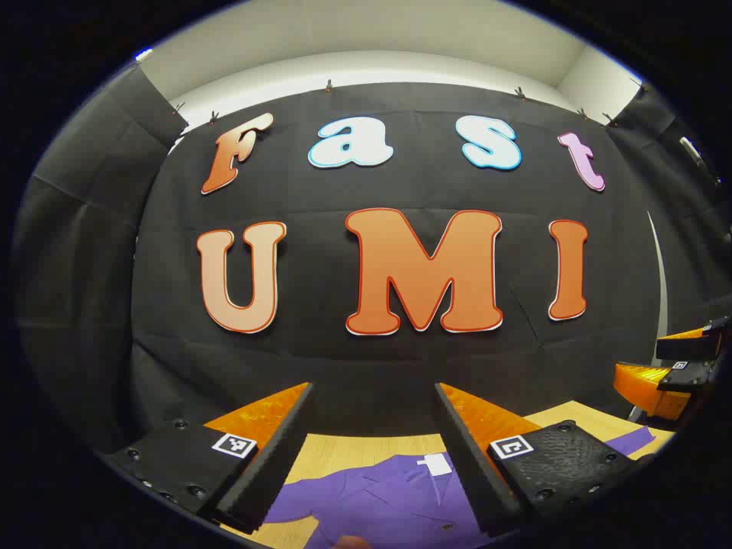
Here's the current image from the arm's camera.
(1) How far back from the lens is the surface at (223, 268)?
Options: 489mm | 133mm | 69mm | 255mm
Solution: 489mm
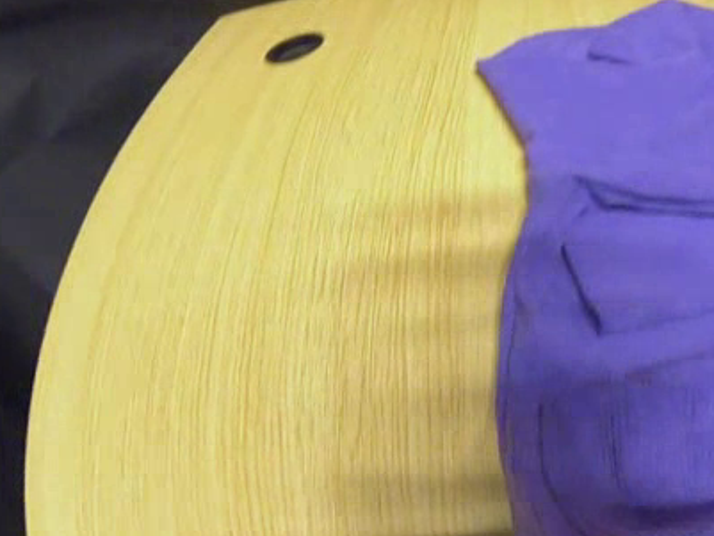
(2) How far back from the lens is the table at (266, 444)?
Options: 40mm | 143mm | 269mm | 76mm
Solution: 269mm
